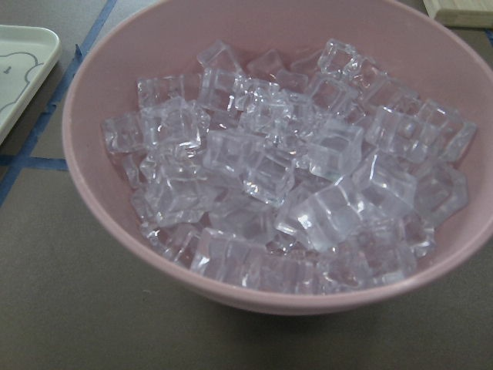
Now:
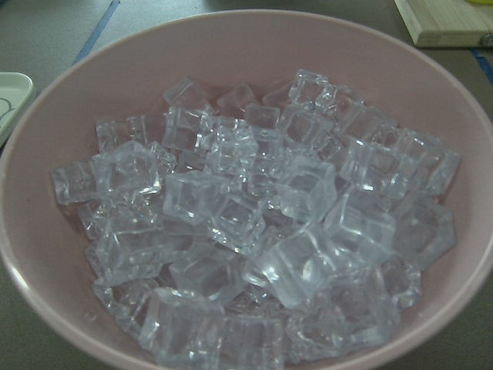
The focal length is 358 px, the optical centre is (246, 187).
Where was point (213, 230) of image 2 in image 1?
[249, 183]
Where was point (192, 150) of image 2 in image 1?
[226, 111]
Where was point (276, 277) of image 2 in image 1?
[309, 224]
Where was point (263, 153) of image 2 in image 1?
[294, 116]
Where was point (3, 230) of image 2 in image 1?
[76, 168]
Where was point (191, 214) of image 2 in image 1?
[229, 168]
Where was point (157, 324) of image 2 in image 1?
[206, 259]
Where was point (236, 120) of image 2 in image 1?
[270, 84]
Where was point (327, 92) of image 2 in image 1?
[355, 62]
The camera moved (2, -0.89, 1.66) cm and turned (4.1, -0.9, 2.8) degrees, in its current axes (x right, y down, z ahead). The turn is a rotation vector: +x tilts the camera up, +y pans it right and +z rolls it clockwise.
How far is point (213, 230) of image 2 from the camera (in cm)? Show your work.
Match in image 1: (249, 183)
Lens distortion: small
Corrected for the turn = (249, 183) rotated by (-4.1, 0.9, -2.8) degrees = (255, 208)
Shift in x = 255 − 213 = 42 px
Pixels from centre = 255 − 246 = 9 px
Depth = (focal length × move right − pixels from centre × move ahead) / shift = (358 × 2 − 9 × 1.66) / 42 = (716 − 14.94) / 42 = 701.06 / 42 = 16.7 cm
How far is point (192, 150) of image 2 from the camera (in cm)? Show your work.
Match in image 1: (226, 111)
Lens distortion: small
Corrected for the turn = (226, 111) rotated by (-4.1, 0.9, -2.8) degrees = (229, 138)
Shift in x = 229 − 192 = 37 px
Pixels from centre = 229 − 246 = -17 px
Depth = (focal length × move right − pixels from centre × move ahead) / shift = (358 × 2 − (-17) × 1.66) / 37 = (716 − (-28.22)) / 37 = 744.22 / 37 = 20.1 cm
